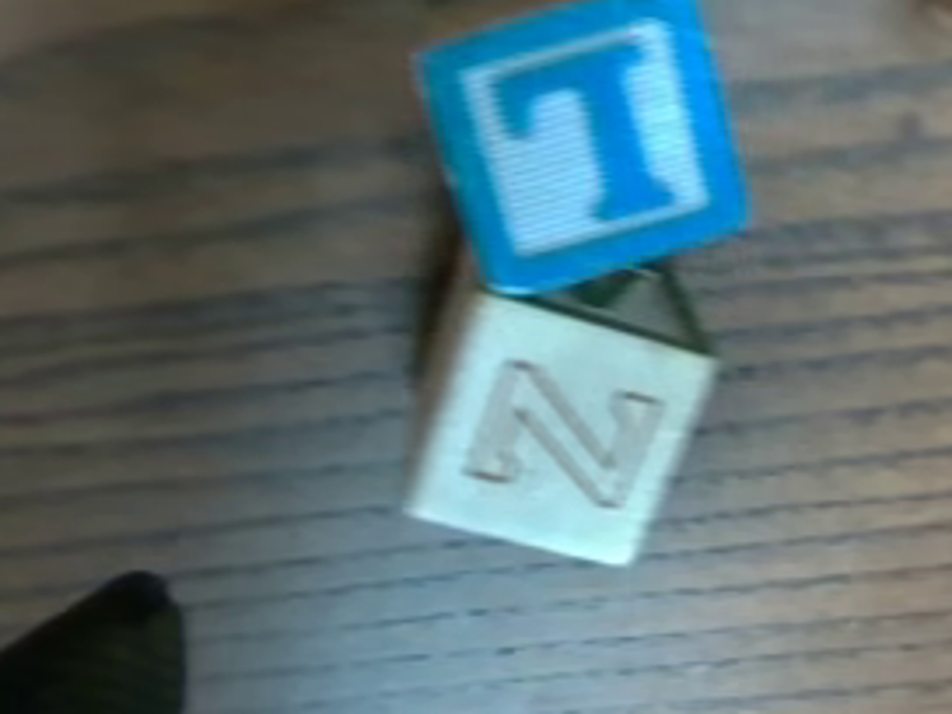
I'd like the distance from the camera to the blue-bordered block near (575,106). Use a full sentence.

Looking through the camera, the blue-bordered block near (575,106) is about 12.1 cm away.

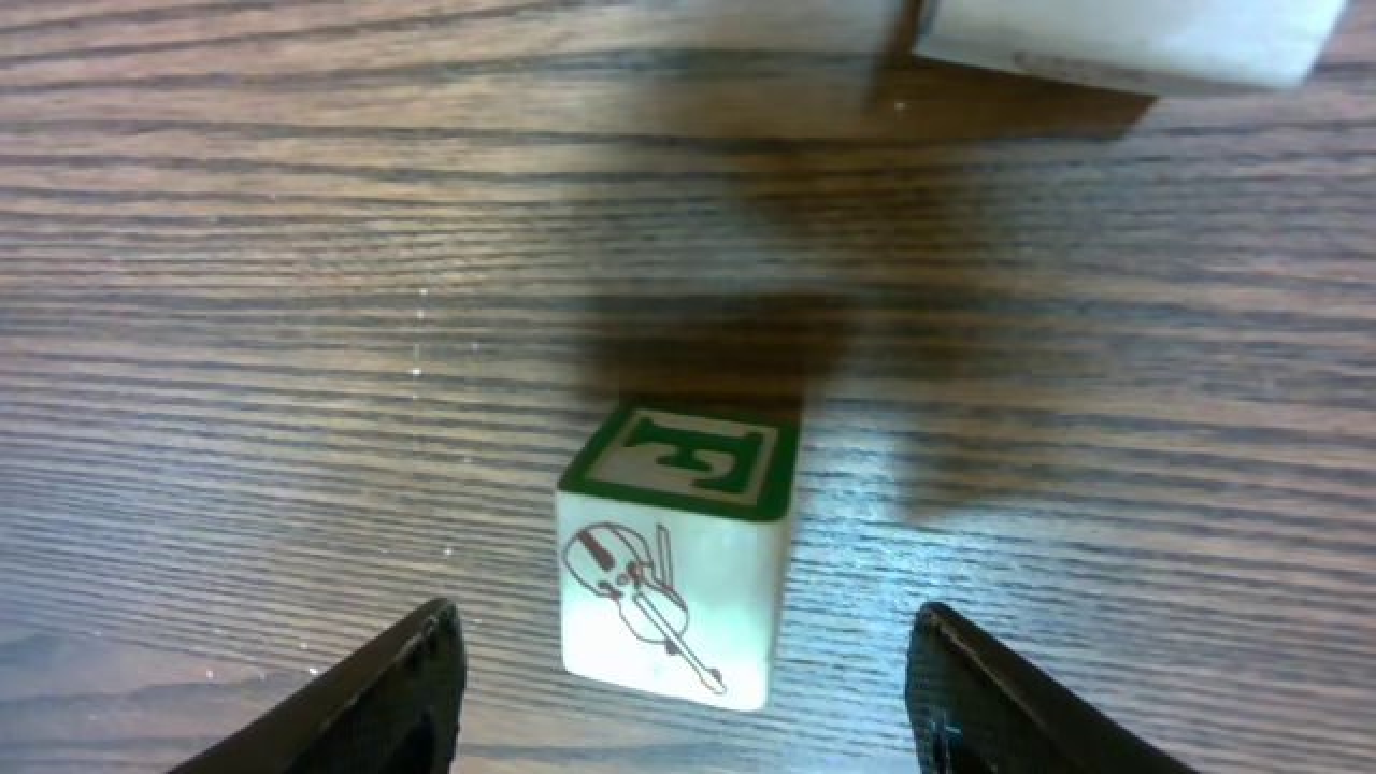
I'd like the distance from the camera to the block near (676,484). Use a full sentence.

Looking through the camera, the block near (676,484) is about 9.0 cm away.

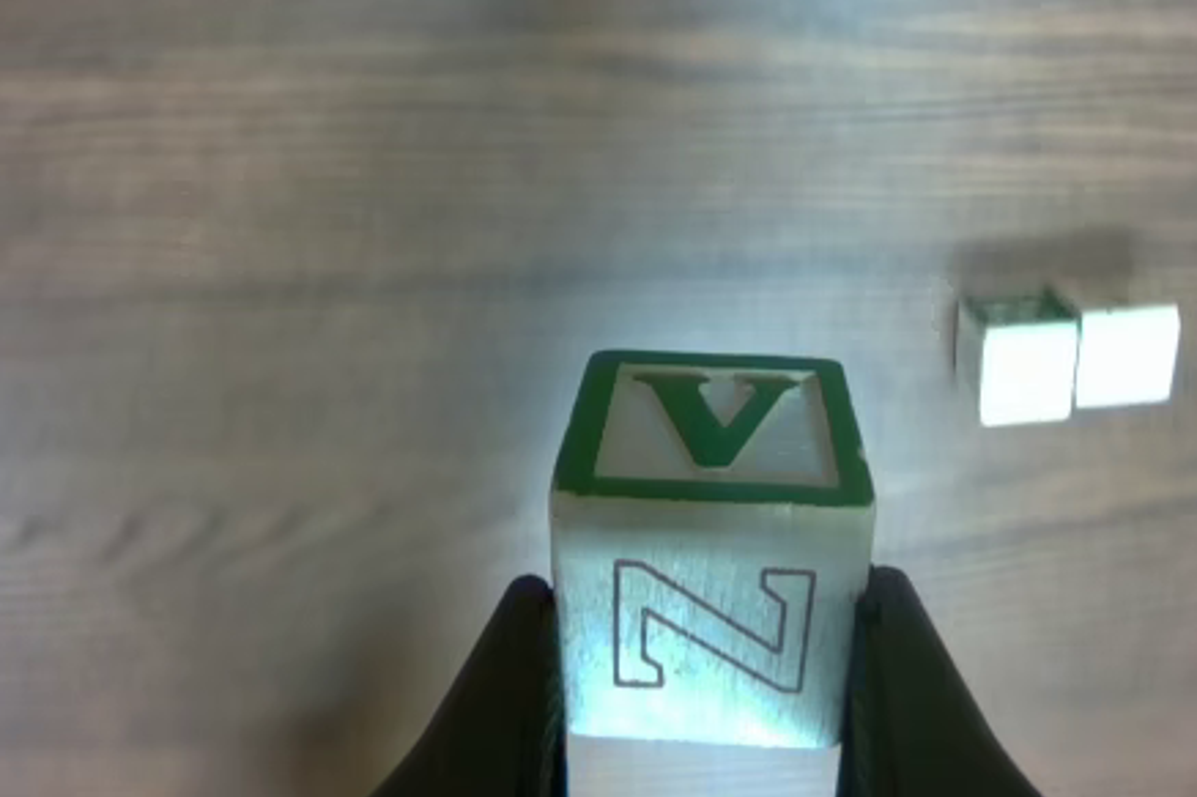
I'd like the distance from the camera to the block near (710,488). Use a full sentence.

Looking through the camera, the block near (710,488) is about 7.7 cm away.

